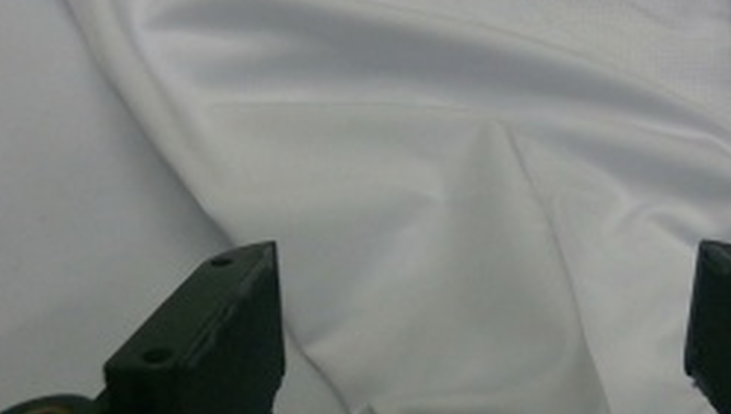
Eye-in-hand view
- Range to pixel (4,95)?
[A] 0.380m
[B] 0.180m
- [B]
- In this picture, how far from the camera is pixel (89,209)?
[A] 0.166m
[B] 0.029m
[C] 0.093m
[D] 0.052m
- [A]
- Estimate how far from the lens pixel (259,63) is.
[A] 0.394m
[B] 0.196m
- [B]
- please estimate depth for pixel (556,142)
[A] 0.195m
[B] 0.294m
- [A]
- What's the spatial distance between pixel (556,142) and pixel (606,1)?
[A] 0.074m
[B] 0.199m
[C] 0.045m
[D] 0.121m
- [A]
